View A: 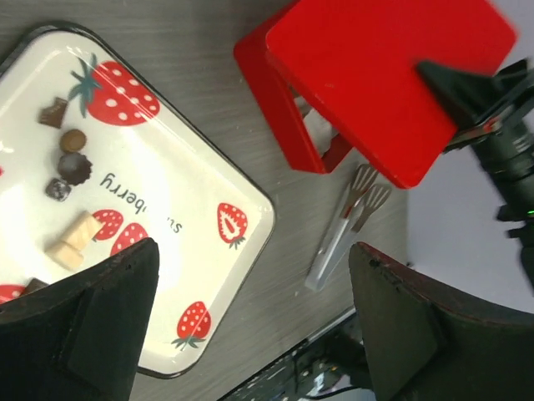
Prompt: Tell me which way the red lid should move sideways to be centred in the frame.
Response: left

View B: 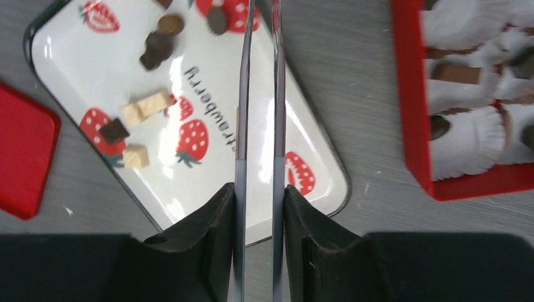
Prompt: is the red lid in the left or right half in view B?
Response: left

